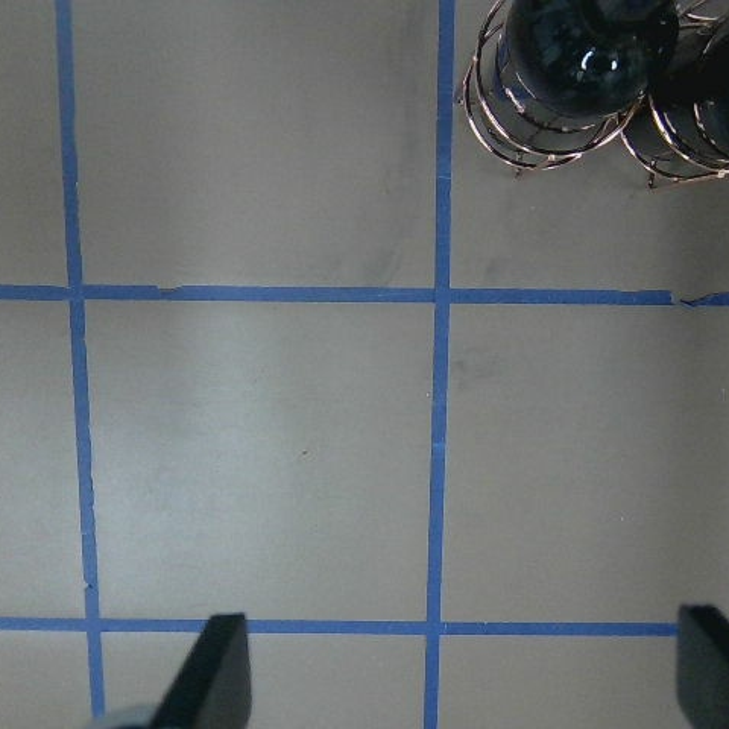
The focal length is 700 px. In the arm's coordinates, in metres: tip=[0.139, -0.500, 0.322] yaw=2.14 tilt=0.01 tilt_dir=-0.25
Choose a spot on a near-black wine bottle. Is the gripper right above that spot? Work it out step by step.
Near-black wine bottle: pixel (576, 59)
Where the gripper would land: (427, 404)
Offset right in the image: about 0.059 m
Offset up in the image: about 0.166 m
Image right, in the arm's axes = (cos(yaw), sin(yaw)) = (cos(2.14), sin(2.14)) = (-0.539, 0.842)
Image up, in the arm's axes = (-sin(yaw), cos(yaw)) = (-0.842, -0.539)
Move = offset right * image right + offset up * image up = 0.059 * (-0.539, 0.842) + 0.166 * (-0.842, -0.539) = (-0.172, -0.040) m
Goal = tip + move = (0.139, -0.500) + (-0.172, -0.040) = (-0.033, -0.540) m
Length of the move = sqrt((-0.172)^2 + (-0.040)^2) = 0.177 m
Lined up (within 0.02 m)? 0.177 >= 0.02, so no
